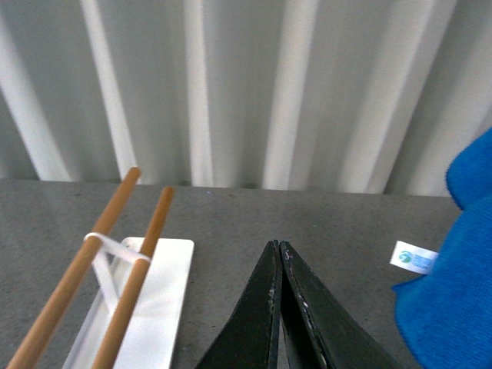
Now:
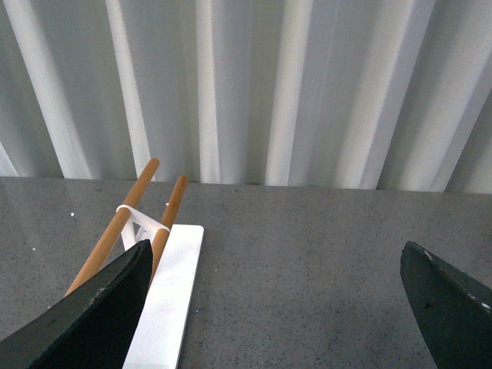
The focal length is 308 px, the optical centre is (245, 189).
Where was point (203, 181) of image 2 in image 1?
[194, 183]
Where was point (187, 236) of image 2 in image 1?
[175, 253]
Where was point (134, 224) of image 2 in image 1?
[108, 253]
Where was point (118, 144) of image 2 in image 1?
[99, 142]
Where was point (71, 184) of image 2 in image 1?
[46, 187]
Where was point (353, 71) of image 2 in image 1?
[363, 64]
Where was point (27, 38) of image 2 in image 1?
out of view
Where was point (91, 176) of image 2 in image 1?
[69, 178]
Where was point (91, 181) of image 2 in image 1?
[68, 183]
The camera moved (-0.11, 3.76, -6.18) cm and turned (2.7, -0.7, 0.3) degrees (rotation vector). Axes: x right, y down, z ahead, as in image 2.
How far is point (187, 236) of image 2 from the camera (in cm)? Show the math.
In image 1: (175, 253)
Lens distortion: small
Corrected for the turn = (175, 253) rotated by (-2.7, 0.7, -0.3) degrees = (179, 268)
Disparity in y = 268 − 236 = 32 px
Pixels from centre = 268 − 189 = 79 px
Depth = (focal length × move down − pixels from centre × move ahead) ÷ disparity = (308 × 3.76 − 79 × (-6.18)) ÷ 32 = (1158.08 − (-488.22)) ÷ 32 = 1646.3 ÷ 32 = 51.4 cm
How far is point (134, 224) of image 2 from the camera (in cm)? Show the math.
In image 1: (108, 253)
Lens distortion: small
Corrected for the turn = (108, 253) rotated by (-2.7, 0.7, -0.3) degrees = (111, 269)
Disparity in y = 269 − 224 = 45 px
Pixels from centre = 269 − 189 = 80 px
Depth = (focal length × move down − pixels from centre × move ahead) ÷ disparity = (308 × 3.76 − 80 × (-6.18)) ÷ 45 = (1158.08 − (-494.4)) ÷ 45 = 1652.48 ÷ 45 = 36.7 cm
